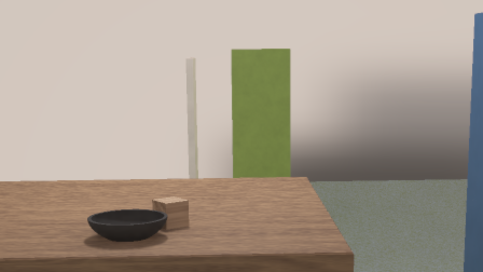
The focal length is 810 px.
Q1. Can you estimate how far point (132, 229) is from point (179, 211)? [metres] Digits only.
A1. 0.108

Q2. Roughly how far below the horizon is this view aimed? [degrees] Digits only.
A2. 6

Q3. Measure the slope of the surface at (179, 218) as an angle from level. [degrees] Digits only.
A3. 90

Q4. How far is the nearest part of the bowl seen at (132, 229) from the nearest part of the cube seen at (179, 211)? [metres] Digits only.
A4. 0.009

